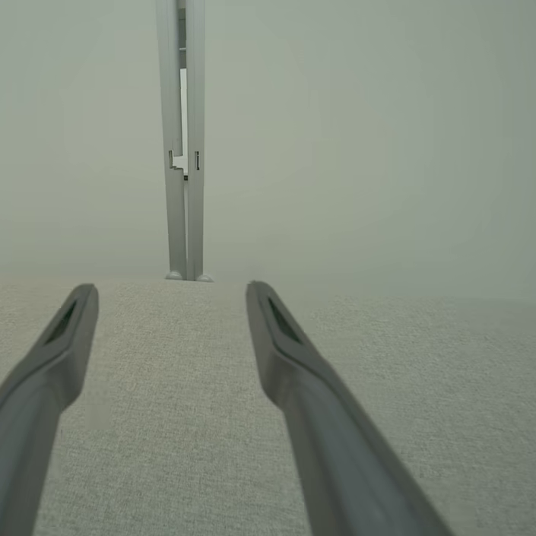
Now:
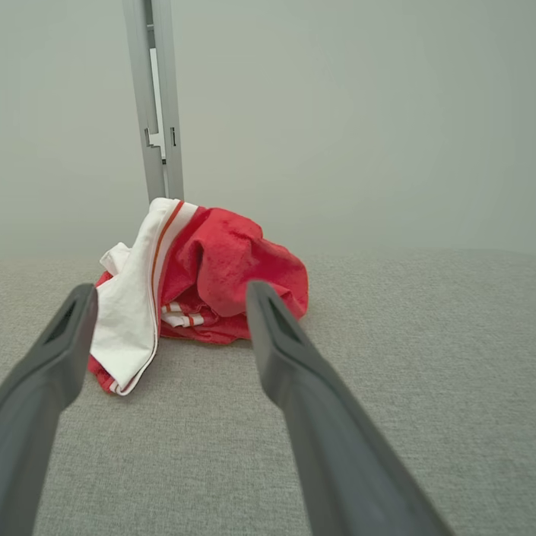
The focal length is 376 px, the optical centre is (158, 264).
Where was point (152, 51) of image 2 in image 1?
[182, 70]
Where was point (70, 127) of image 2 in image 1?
[94, 143]
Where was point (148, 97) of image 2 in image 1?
[175, 119]
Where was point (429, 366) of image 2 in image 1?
[461, 436]
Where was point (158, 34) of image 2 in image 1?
[190, 51]
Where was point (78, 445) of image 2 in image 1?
[85, 494]
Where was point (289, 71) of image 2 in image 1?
[319, 103]
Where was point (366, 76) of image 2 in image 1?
[398, 113]
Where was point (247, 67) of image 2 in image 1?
[277, 96]
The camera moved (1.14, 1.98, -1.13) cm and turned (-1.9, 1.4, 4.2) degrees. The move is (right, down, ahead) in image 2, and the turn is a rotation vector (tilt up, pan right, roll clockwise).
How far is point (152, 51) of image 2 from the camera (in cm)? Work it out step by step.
Match in image 1: (182, 70)
Lens distortion: small
With the camera's turn undone = (182, 70) rotated by (1.9, -1.4, -4.2) degrees = (158, 53)
Disparity in x = 158 - 152 = 6 px, too small to triangulate
Depth by eye ≈ 68.9 cm
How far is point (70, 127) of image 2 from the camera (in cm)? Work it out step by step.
Match in image 1: (94, 143)
Lens distortion: small
With the camera's turn undone = (94, 143) rotated by (1.9, -1.4, -4.2) degrees = (74, 134)
Disparity in y = 134 - 127 = 7 px, too small to triangulate
Depth by eye ≈ 77.1 cm
